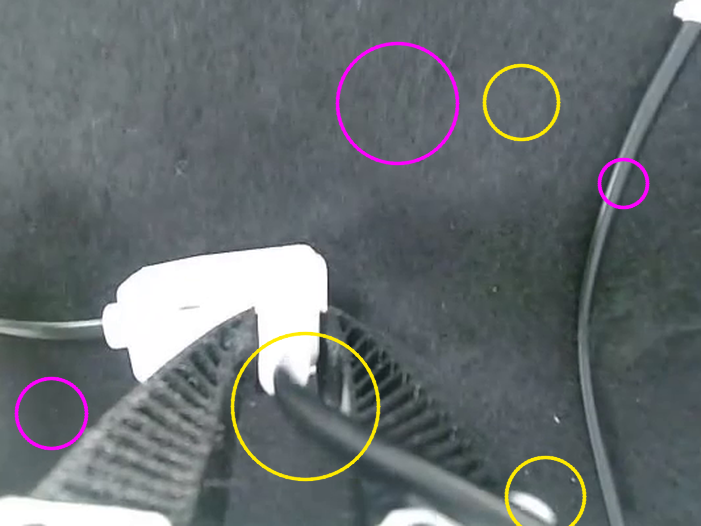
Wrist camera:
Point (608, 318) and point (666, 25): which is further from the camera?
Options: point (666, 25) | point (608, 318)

point (608, 318)

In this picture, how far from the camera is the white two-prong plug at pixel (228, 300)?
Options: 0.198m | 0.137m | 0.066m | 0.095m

0.137m

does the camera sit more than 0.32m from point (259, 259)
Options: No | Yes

No

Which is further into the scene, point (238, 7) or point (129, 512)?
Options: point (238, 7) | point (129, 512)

point (238, 7)

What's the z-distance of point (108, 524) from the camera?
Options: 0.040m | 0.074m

0.074m

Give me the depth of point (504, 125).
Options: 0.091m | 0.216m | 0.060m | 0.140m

0.140m

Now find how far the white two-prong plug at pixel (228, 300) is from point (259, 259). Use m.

0.012m.

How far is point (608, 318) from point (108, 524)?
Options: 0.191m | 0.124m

0.124m

